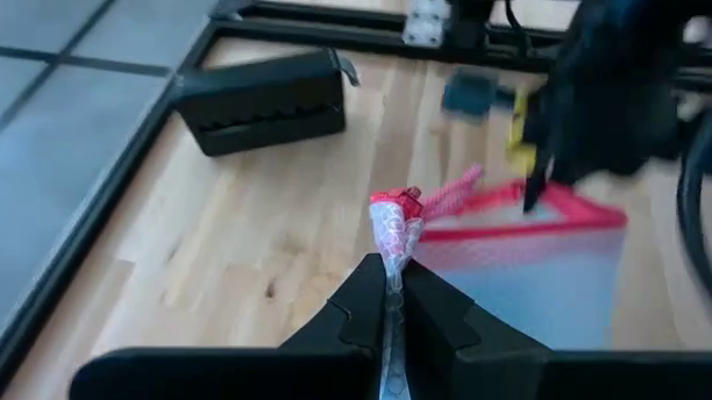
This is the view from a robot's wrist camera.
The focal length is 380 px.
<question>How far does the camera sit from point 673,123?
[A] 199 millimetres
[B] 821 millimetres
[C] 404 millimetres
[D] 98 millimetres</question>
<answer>[A] 199 millimetres</answer>
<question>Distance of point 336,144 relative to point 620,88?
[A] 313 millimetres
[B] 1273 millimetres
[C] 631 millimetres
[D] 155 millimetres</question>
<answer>[A] 313 millimetres</answer>
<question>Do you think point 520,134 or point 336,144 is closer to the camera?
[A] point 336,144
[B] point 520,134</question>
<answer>[B] point 520,134</answer>
